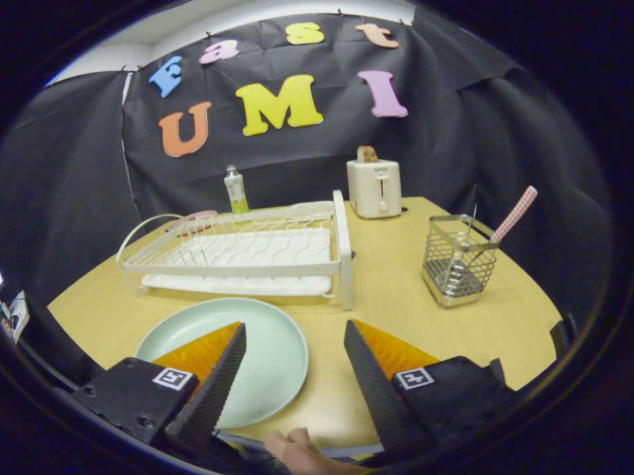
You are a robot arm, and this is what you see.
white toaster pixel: [375, 187]
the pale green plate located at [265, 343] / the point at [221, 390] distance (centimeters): 13.5
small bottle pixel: [235, 189]
